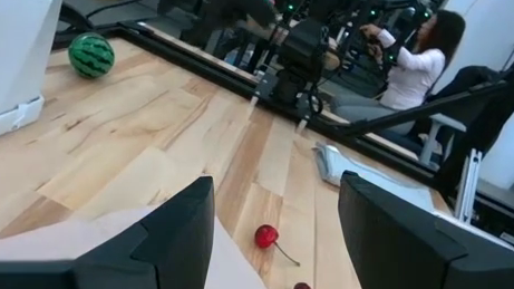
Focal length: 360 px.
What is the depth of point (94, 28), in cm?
63.6
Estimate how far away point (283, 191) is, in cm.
47.5
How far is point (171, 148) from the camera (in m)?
0.451
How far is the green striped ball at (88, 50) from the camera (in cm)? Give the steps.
Actual span ≈ 6.0 cm
Opposite edges: (81, 36), (101, 74)
Apparent span = √((101 − 81)² + (74 − 36)²) = 43 px
Distance from the camera = focal length × actual span / apparent span = 360 × 6.0 / 43 = 50.2 cm
